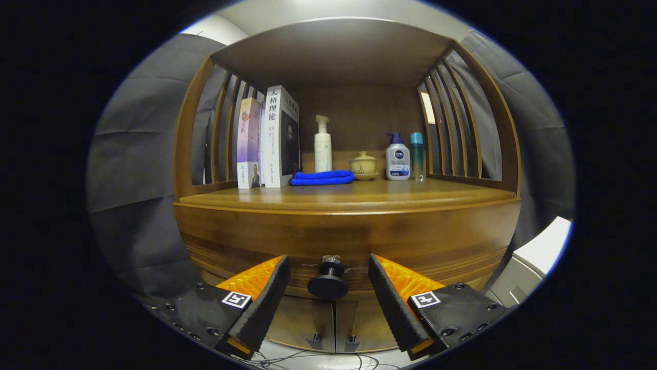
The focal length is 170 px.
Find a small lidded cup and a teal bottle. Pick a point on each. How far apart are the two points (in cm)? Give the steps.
Small lidded cup: pixel (364, 164), depth ≈ 40.3 cm
Teal bottle: pixel (417, 154), depth ≈ 39.3 cm
Difference across the image ≈ 14.8 cm
Depth difference = 40.3 - 39.3 = 1.0 cm
Straight-line distance = √(difference across the image² + depth difference²) = √(14.8² + 1.0²) = 14.8 cm
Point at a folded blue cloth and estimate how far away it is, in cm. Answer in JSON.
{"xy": [322, 178], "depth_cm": 35.5}
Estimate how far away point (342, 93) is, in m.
0.475
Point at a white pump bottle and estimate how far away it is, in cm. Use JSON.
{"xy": [323, 145], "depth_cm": 40.1}
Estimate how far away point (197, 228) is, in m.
0.189
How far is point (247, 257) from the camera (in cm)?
17.9
